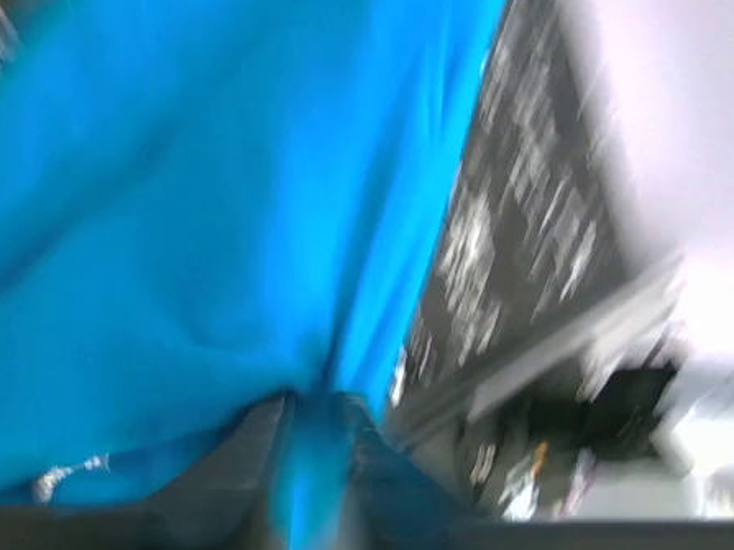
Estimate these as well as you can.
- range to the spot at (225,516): 74 millimetres.
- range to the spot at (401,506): 81 millimetres.
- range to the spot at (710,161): 712 millimetres.
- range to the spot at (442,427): 530 millimetres.
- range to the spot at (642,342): 743 millimetres.
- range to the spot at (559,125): 675 millimetres.
